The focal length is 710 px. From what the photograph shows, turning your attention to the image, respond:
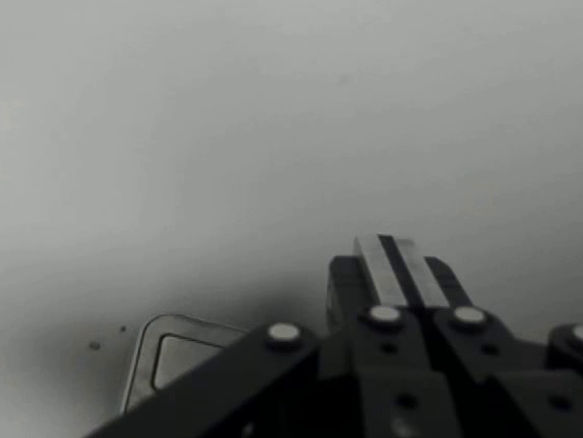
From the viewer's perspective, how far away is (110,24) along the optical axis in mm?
218

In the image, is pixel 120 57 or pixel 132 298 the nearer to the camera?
pixel 120 57

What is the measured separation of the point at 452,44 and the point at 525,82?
2.8cm

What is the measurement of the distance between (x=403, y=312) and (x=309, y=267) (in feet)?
0.506

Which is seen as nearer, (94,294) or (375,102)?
(375,102)

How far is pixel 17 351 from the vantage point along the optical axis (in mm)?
318

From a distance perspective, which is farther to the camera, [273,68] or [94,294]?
[94,294]

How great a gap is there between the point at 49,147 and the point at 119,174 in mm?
27

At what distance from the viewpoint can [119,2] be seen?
0.213 metres

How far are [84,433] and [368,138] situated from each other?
0.725ft

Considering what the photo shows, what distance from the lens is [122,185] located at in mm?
258

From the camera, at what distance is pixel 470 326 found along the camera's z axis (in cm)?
12.7

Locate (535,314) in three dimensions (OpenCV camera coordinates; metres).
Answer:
(0.100, 0.039, 0.299)

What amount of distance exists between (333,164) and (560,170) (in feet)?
0.259

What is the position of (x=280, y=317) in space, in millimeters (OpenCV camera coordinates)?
(-5, 42, 303)

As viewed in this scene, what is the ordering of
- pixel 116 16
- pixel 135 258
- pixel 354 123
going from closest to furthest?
pixel 116 16 < pixel 354 123 < pixel 135 258

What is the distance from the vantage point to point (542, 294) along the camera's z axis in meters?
0.291

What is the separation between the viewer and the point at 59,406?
344mm

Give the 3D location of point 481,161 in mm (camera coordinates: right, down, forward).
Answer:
(66, -20, 251)

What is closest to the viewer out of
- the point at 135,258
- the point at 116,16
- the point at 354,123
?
the point at 116,16

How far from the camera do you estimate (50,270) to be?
0.937ft

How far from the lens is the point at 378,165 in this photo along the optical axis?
9.92 inches

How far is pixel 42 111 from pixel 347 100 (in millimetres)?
104
